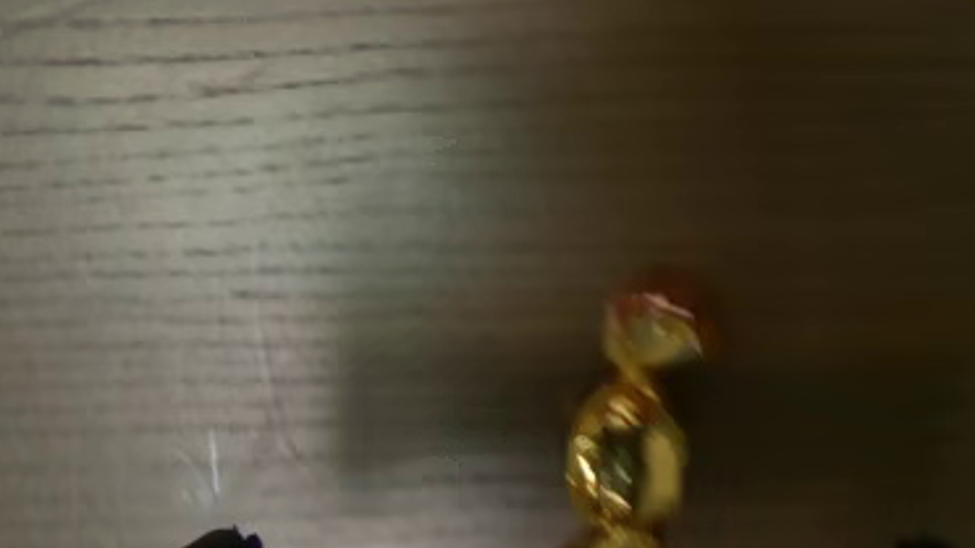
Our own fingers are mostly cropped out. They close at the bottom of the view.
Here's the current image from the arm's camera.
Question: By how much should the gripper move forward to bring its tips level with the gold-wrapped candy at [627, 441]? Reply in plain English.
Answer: The approach depth from the fingertips to the gold-wrapped candy at [627, 441] is about 3.9 centimeters.

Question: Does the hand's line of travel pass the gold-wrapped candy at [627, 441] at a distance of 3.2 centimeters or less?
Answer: Yes.

